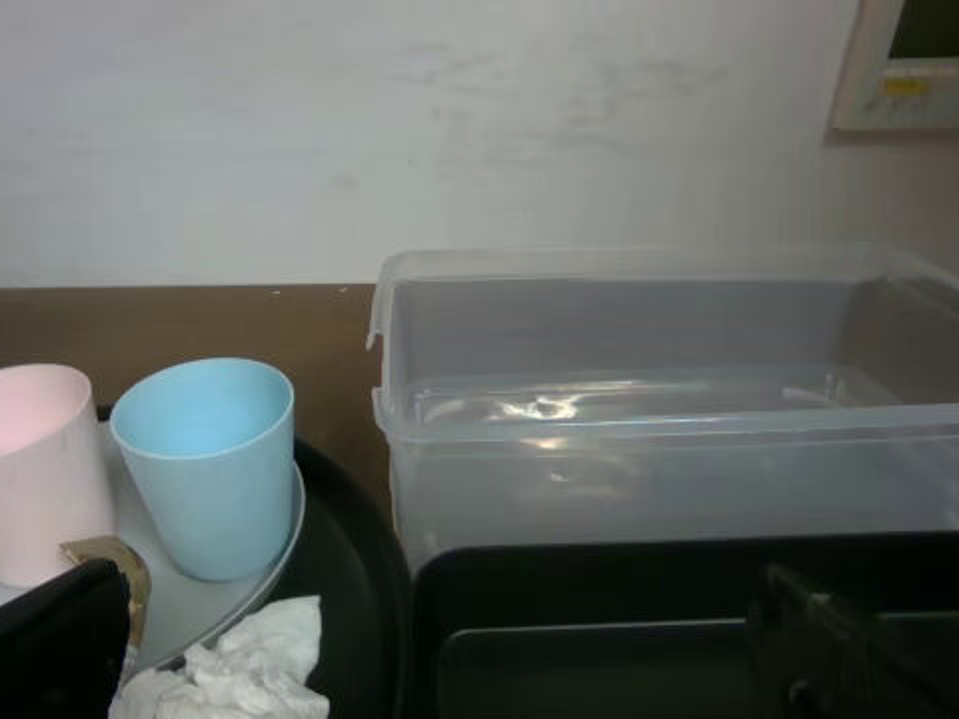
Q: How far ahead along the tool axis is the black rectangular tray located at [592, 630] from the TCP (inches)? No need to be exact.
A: 5 in
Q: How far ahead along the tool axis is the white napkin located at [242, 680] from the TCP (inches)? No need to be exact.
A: 4 in
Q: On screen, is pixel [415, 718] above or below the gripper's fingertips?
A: below
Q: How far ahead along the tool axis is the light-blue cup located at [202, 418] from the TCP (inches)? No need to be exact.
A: 8 in
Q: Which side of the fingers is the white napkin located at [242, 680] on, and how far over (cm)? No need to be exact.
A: 7 cm left
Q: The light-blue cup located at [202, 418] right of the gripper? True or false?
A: false
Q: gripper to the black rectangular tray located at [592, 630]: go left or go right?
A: right
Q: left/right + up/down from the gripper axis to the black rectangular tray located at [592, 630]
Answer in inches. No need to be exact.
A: 3 in right / 6 in down
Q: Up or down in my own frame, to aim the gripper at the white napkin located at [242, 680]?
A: down
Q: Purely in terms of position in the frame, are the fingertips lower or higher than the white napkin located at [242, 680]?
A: higher
